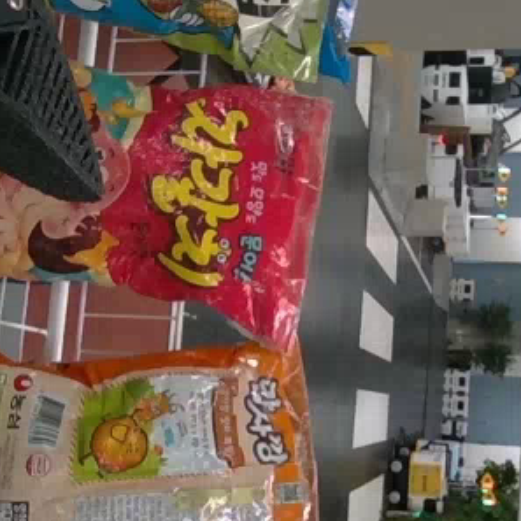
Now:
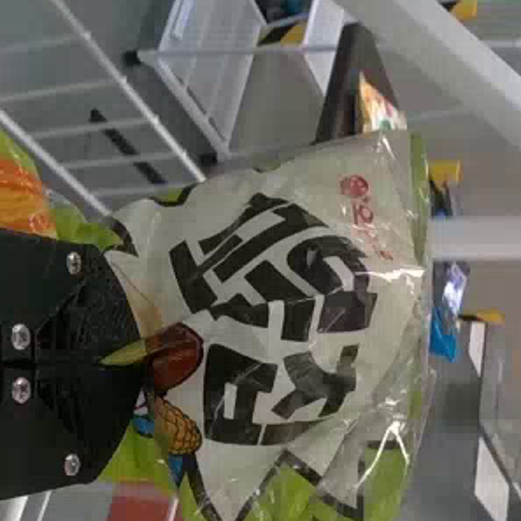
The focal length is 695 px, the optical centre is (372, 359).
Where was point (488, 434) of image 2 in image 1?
[377, 188]
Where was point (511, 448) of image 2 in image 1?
[399, 202]
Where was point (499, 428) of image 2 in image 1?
[387, 182]
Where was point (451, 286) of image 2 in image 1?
[344, 11]
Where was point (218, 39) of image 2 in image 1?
out of view
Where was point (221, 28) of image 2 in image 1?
out of view
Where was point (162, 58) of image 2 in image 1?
out of view
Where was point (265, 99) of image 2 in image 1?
out of view
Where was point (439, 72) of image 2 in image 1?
out of view
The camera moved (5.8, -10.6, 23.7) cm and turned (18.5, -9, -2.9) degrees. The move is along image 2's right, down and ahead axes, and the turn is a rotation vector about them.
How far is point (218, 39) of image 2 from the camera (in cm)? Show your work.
In image 1: out of view, so can't triangulate
Depth ≈ 209.8 cm
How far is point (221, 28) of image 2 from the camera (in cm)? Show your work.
In image 1: out of view, so can't triangulate
Depth ≈ 210.6 cm
